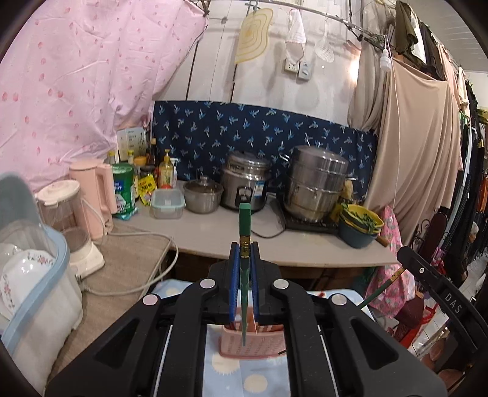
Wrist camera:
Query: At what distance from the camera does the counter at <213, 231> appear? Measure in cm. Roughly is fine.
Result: 72 centimetres
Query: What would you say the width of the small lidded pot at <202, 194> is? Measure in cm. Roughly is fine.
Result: 17 centimetres
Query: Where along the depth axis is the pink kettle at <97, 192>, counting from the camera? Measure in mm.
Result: 443 millimetres
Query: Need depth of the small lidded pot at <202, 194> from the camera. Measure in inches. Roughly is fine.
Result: 31 inches
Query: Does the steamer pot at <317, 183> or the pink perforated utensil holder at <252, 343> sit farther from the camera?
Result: the steamer pot
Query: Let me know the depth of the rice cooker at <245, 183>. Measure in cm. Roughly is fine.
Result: 84 centimetres
